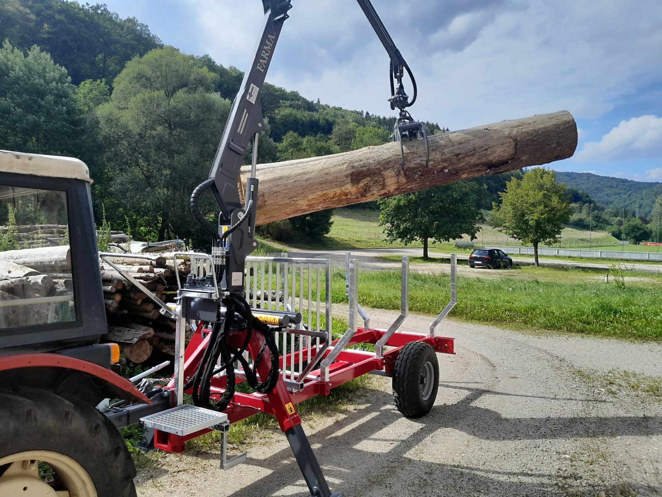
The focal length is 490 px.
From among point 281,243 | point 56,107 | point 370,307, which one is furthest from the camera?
point 281,243

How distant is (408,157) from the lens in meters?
5.93

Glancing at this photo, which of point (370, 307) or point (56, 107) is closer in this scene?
point (370, 307)

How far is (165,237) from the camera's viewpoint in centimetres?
3581

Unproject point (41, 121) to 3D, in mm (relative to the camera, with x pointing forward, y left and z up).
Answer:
(32281, 18906, 8311)

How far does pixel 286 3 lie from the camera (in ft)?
14.9

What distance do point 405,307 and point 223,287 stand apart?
7.85 ft

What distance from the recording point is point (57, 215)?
2.55 metres

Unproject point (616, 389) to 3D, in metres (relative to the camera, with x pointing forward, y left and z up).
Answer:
(7.00, -4.04, -1.99)

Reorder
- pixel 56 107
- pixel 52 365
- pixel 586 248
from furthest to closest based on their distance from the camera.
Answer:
pixel 586 248
pixel 56 107
pixel 52 365

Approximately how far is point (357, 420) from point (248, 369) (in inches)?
91.4

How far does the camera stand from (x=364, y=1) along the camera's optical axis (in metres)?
5.99

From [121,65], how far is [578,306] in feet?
239

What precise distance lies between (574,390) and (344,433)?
11.9ft

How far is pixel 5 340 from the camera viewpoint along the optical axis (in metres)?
2.27

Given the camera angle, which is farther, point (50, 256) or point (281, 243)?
point (281, 243)

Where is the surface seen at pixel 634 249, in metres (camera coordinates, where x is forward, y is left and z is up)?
(70.19, -43.16, -0.15)

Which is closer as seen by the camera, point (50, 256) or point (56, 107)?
point (50, 256)

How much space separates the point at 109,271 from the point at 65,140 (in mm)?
32763

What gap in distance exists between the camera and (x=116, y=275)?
6031 mm

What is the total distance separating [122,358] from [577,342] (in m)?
8.62

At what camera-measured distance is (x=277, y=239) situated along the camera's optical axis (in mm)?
53688

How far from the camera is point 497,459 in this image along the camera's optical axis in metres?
4.71
